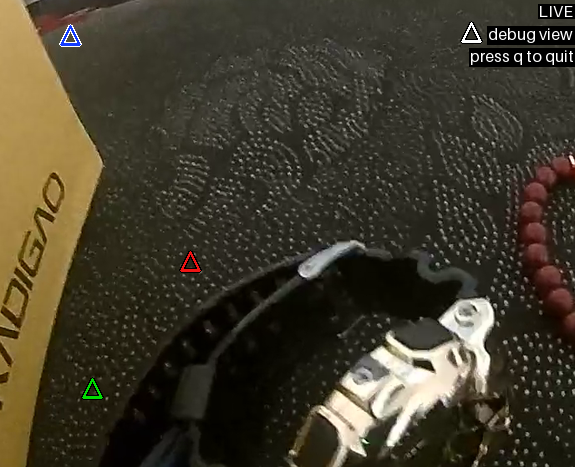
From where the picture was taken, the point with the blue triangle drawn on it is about 29 centimetres away.
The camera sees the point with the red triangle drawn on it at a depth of 15 centimetres.
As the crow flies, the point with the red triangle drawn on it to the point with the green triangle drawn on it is 5 centimetres.
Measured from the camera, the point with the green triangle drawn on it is 13 centimetres away.
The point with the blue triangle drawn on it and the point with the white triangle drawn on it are 24 centimetres apart.
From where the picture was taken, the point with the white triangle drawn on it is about 20 centimetres away.
